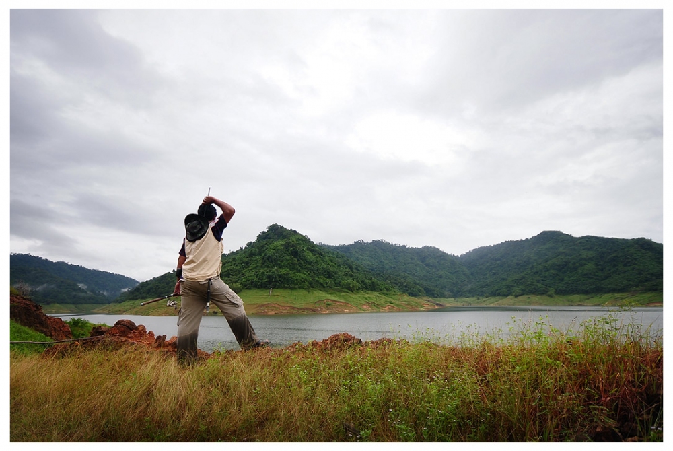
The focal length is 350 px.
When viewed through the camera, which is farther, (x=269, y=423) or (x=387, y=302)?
(x=387, y=302)

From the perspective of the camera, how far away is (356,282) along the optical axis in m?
79.4

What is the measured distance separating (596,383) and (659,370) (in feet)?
1.89

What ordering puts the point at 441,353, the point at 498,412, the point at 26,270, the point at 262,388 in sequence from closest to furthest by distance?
the point at 498,412, the point at 262,388, the point at 441,353, the point at 26,270

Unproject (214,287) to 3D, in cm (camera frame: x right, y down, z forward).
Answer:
(-183, 92, 518)

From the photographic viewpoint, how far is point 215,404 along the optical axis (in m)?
3.56

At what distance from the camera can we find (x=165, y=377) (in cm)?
410

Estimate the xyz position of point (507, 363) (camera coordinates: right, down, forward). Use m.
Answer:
(1.97, 1.59, 3.98)

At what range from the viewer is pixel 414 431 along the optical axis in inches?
126

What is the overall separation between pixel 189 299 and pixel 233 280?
136 feet

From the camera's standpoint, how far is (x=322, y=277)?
71188 mm

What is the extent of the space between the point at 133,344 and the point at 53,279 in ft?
248

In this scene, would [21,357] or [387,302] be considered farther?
[387,302]

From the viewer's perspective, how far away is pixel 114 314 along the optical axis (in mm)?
65375

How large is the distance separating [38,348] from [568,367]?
836cm

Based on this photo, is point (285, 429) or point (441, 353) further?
point (441, 353)

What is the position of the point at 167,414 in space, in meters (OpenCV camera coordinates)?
(-1.65, 1.84, 3.37)

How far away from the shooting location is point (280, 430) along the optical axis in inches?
125

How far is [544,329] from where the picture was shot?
17.2 feet

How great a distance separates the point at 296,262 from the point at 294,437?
63745 millimetres

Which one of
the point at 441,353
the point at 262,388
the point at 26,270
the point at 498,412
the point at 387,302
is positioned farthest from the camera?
the point at 387,302

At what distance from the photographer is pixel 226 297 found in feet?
17.4

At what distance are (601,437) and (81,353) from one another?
23.3 feet
